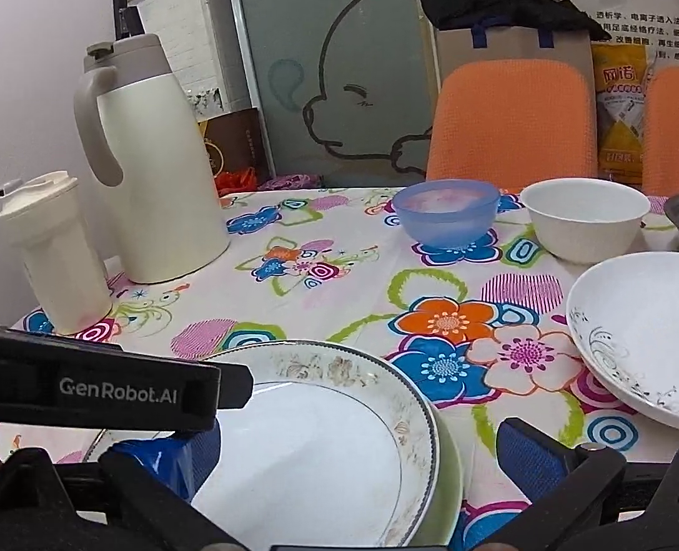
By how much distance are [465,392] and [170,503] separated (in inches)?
8.26

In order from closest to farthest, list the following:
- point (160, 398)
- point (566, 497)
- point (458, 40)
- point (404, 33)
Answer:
point (566, 497) → point (160, 398) → point (458, 40) → point (404, 33)

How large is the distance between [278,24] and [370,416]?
1703 millimetres

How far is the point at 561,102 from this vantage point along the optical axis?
81.6 cm

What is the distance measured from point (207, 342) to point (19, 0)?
593 millimetres

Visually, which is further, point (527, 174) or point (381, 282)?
point (527, 174)

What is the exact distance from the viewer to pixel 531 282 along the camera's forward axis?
13.43 inches

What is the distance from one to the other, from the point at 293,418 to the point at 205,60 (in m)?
1.917

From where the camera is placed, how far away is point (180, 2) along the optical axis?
169.6cm

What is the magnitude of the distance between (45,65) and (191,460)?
694mm

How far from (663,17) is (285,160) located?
1.466 m

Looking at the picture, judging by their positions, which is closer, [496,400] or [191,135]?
[496,400]

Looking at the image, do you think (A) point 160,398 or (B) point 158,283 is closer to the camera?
(A) point 160,398

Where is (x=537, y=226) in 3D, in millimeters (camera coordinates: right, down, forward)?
(161, -42, 359)

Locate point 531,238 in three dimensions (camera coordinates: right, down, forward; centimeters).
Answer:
(17.2, -3.5, 39.7)

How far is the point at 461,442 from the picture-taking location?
217 mm

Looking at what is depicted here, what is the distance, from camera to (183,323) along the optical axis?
0.384m

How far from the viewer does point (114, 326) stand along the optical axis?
39.8cm

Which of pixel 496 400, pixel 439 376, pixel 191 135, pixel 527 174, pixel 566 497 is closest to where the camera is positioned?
pixel 566 497

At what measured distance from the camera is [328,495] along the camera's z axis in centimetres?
19.3

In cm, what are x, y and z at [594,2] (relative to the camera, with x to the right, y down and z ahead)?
(71.8, -80.9, 103.5)

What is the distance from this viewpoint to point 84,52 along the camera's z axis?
0.606m

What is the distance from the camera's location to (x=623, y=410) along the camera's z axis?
0.684 ft
